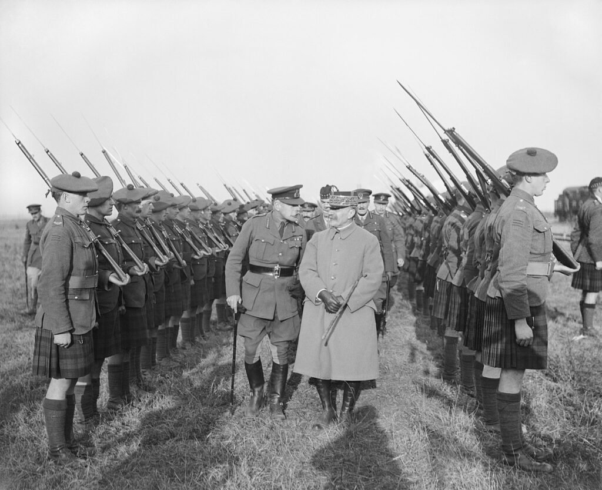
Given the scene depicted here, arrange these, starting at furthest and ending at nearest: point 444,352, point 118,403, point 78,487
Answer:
1. point 444,352
2. point 118,403
3. point 78,487

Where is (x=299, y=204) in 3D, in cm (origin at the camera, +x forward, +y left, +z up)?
(516, 1, 41)

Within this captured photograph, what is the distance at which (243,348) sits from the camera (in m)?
7.42

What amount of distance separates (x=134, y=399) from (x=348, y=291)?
8.46ft

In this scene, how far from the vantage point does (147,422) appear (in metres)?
4.78

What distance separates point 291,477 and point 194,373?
2.78 meters

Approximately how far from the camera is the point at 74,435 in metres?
4.48

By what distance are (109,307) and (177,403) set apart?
1.27 metres

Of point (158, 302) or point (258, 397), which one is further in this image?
point (158, 302)

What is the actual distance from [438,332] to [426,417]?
4.00m

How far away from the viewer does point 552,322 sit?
8859mm

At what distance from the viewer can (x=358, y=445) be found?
14.2 feet

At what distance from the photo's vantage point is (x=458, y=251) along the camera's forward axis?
651 centimetres

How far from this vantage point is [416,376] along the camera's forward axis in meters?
6.32

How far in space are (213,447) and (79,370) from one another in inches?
49.2

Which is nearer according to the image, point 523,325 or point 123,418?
point 523,325

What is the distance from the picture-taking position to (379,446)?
4297mm

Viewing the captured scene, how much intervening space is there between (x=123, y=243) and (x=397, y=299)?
847cm

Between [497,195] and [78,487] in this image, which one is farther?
[497,195]

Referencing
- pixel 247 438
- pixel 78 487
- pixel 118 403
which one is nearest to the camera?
pixel 78 487

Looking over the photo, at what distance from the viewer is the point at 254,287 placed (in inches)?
199

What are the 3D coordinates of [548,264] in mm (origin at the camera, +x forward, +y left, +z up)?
(3861, -1861, -148)

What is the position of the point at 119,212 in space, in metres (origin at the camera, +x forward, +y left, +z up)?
(5.98, 2.11, 0.37)
